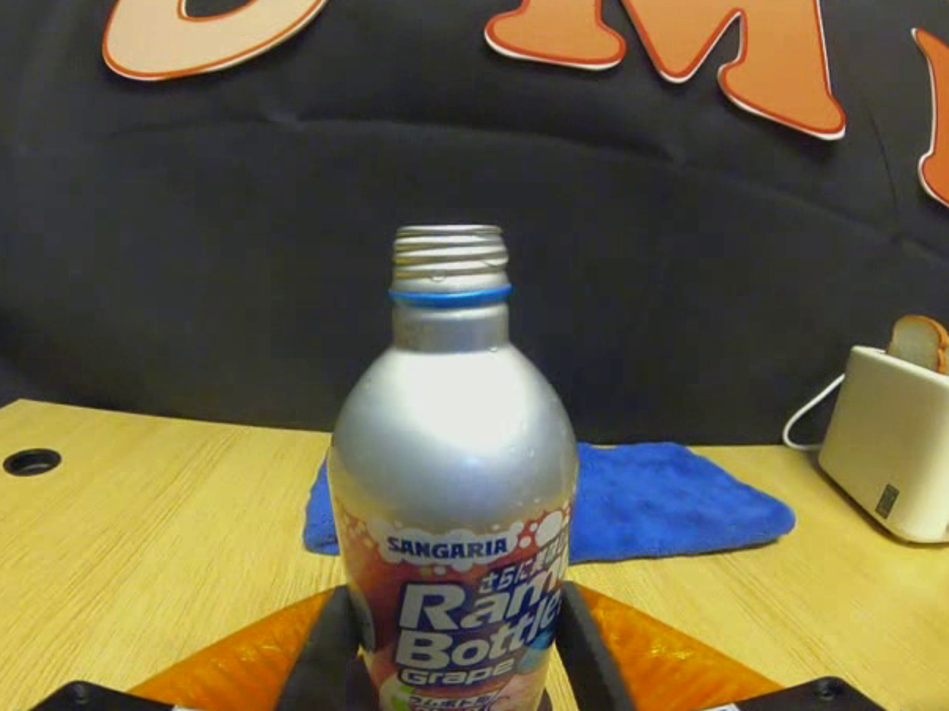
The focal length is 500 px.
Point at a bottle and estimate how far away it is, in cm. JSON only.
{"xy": [450, 447], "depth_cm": 8.9}
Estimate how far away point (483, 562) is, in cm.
9.1
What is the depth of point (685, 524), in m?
0.27
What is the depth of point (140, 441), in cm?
33.8
